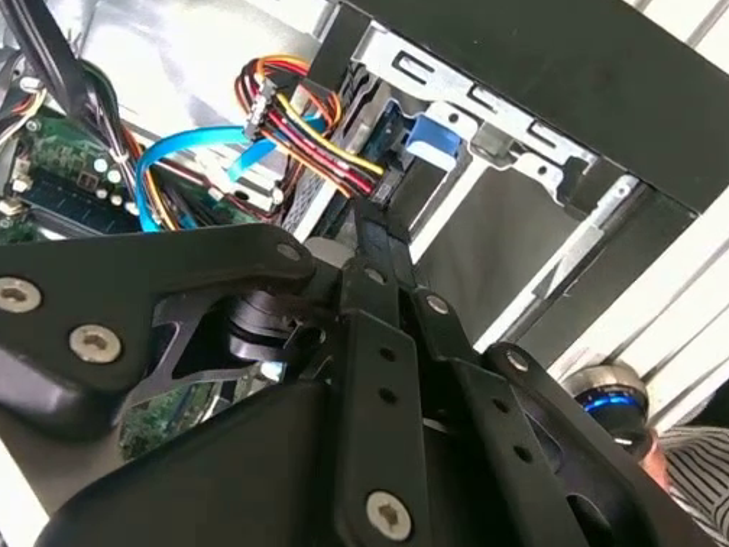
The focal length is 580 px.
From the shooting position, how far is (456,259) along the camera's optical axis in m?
0.324

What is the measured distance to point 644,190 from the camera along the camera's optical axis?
185mm

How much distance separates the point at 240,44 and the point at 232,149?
0.063 metres

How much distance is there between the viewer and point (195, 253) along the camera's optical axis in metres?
0.096

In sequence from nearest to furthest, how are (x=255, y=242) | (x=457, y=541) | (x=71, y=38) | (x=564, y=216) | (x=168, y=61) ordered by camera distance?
(x=457, y=541)
(x=255, y=242)
(x=564, y=216)
(x=71, y=38)
(x=168, y=61)

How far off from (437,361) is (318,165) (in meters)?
0.103

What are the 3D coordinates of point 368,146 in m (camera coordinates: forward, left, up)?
(0.200, -0.001, 0.044)

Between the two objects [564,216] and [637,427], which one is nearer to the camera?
[564,216]

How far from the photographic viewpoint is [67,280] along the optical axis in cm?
7.6

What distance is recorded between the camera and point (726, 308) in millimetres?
430

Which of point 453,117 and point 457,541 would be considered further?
point 453,117

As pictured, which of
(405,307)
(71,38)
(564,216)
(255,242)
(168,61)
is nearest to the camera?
(255,242)

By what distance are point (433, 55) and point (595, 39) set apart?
43mm

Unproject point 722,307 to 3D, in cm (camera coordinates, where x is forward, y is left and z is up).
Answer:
(43.0, -26.0, -2.5)

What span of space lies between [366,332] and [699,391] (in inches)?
18.64

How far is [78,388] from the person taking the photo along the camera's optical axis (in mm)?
64

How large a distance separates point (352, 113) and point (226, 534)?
194mm

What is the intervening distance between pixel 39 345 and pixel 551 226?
208 mm

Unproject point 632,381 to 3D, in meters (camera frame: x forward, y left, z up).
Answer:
(0.451, -0.205, -0.083)

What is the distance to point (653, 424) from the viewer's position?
493 millimetres

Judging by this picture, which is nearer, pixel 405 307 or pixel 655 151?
pixel 405 307

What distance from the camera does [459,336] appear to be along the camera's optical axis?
12.3cm

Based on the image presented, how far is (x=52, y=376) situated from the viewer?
0.207 feet
